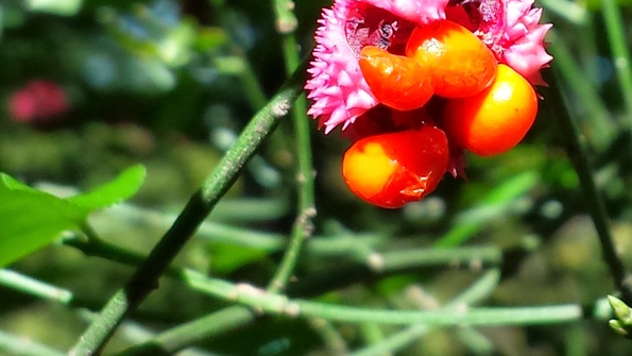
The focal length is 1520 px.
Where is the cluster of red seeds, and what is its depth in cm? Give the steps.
Location: (434, 112)
Edges: (352, 190), (493, 57)
Size in pixels = sqrt((493 - 352)**2 + (190 - 57)**2) = 194 px
Physical size ~ 1.4 cm
Distance from the camera = focal length * physical size / size in pixels = 1520 * 1.4 / 194 = 11.0 cm
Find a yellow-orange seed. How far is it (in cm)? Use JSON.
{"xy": [396, 166], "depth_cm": 11.0}
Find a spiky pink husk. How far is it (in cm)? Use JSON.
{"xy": [415, 3], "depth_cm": 11.0}
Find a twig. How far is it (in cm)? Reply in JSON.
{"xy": [289, 47], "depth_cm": 13.0}
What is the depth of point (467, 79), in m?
0.11
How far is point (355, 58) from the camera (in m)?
0.11
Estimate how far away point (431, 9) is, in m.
0.11
